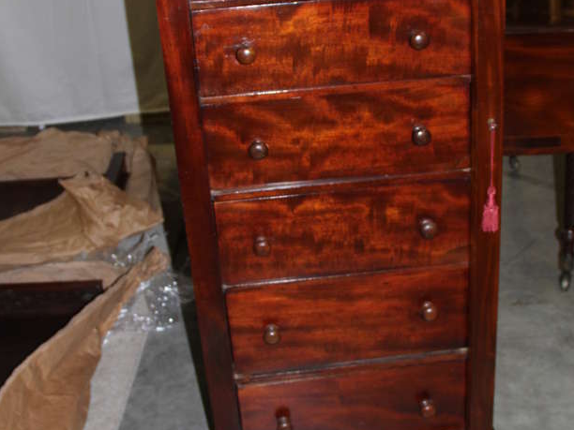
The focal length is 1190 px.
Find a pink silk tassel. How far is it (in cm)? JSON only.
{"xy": [491, 191], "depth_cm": 200.3}
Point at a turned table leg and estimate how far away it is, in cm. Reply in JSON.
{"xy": [570, 215], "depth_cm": 272.4}
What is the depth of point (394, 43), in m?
1.90
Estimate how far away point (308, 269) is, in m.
2.03
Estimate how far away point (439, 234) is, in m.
2.04
